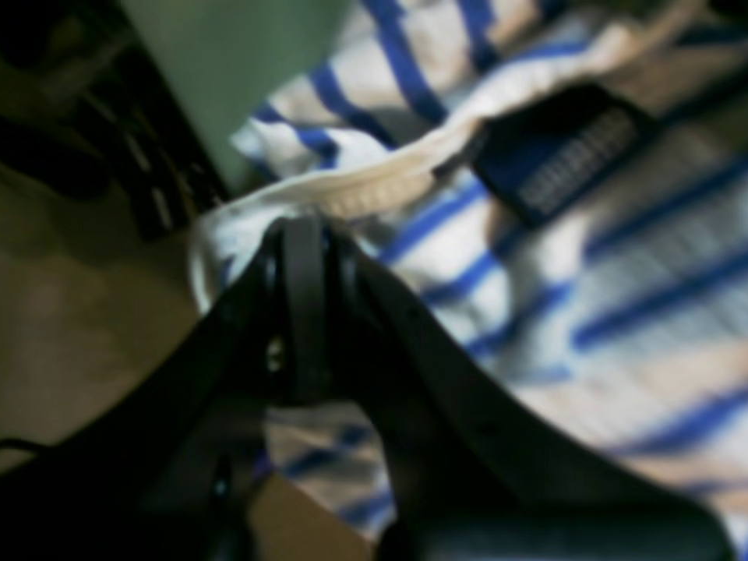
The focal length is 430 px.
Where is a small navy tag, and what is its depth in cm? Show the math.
Pixel: (557, 145)
Edge pixels: (494, 194), (611, 96)
Apparent size = √((611 − 494)² + (194 − 96)²) = 153 px
Actual size ≈ 5.3 cm
Depth = focal length × actual size / apparent size = 430 × 5.3 / 153 = 14.9 cm
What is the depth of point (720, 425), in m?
0.136
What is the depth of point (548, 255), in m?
0.150
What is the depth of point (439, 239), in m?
0.148
